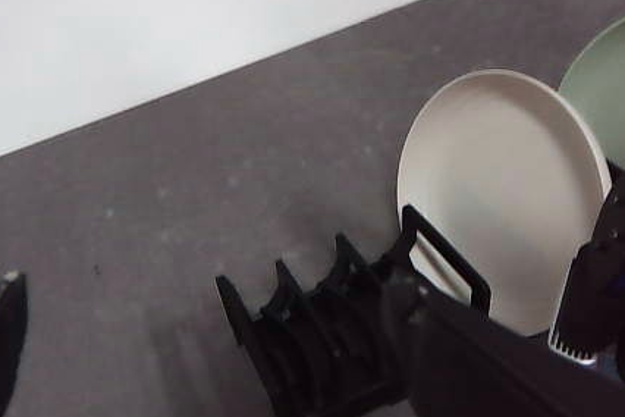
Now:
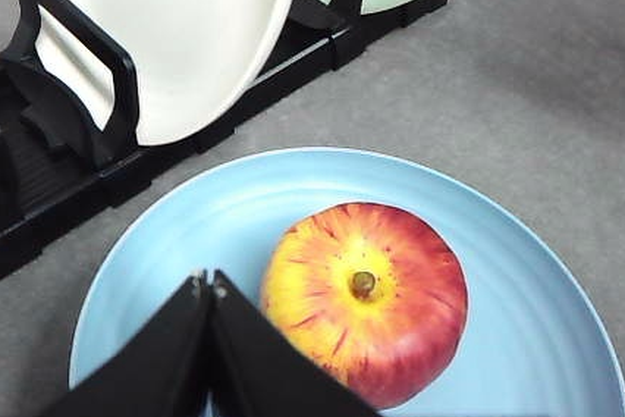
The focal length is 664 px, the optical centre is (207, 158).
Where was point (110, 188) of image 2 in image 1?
hidden
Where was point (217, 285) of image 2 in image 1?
on the gripper
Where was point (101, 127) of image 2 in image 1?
hidden
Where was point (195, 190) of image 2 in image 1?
hidden
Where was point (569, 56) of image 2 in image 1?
out of view
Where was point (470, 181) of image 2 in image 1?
out of view
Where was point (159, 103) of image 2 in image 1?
[499, 310]
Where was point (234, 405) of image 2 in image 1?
on the gripper
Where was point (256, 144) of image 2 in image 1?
hidden
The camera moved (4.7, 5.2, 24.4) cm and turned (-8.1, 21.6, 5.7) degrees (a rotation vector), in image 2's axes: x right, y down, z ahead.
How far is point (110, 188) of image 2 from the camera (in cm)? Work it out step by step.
Match in image 1: hidden, so can't triangulate
Estimated depth ≈ 32.1 cm
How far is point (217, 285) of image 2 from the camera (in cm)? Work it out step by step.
Match in image 1: it moves with the camera, so can't triangulate
Estimated depth ≈ 12.2 cm
